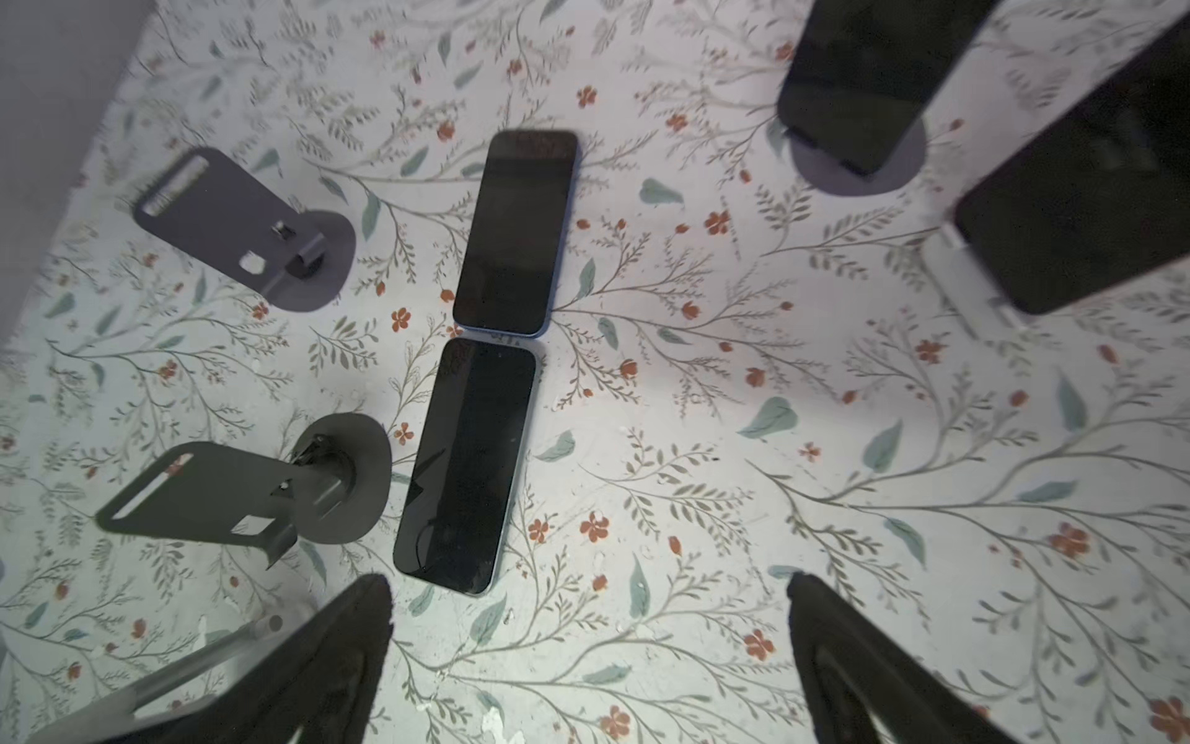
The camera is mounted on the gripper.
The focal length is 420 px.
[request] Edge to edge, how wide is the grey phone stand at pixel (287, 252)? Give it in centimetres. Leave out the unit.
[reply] 5.9
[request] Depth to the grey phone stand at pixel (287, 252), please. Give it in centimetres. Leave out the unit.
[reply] 28.9
